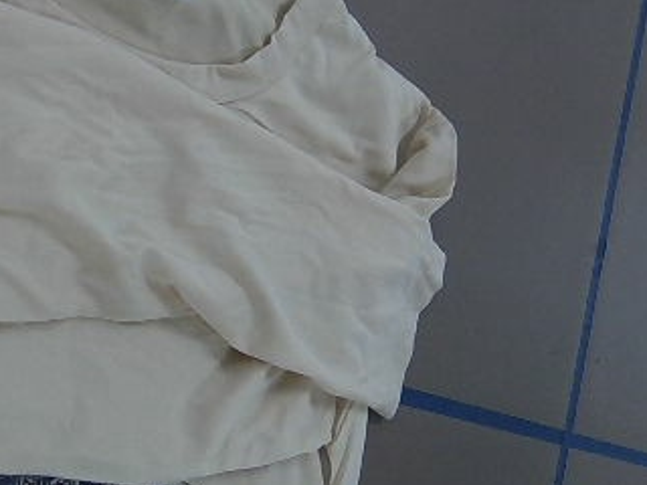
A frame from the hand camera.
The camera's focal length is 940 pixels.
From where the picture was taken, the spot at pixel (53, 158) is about 358 mm away.
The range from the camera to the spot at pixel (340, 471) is 478 mm.
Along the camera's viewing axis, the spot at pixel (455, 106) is 551 mm out.
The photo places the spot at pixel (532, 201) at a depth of 612 mm.
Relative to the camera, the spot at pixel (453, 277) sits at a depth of 556 mm.
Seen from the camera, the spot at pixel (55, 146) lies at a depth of 359 mm.
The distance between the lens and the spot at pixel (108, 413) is 375 mm.
